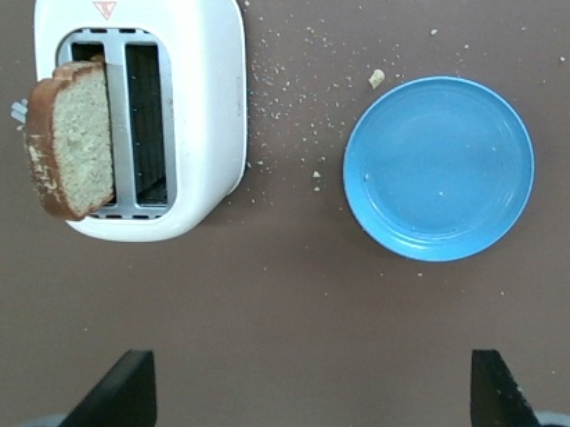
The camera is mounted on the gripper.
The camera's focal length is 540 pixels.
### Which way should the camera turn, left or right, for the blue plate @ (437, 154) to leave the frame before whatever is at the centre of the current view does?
Left.

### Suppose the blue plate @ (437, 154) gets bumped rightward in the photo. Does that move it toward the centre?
No.

